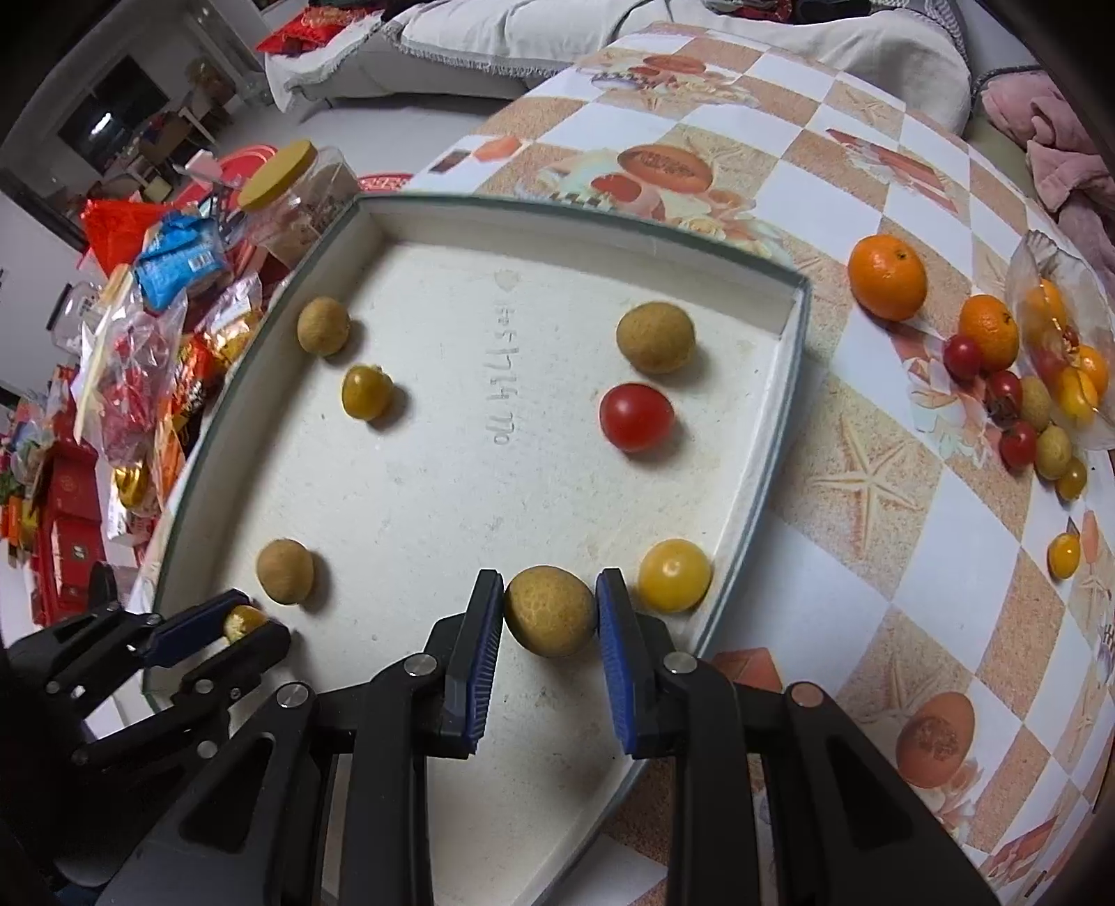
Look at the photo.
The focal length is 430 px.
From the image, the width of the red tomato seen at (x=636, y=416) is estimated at 0.9 inches.
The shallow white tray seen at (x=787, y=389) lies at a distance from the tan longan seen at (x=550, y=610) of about 3.6 inches.
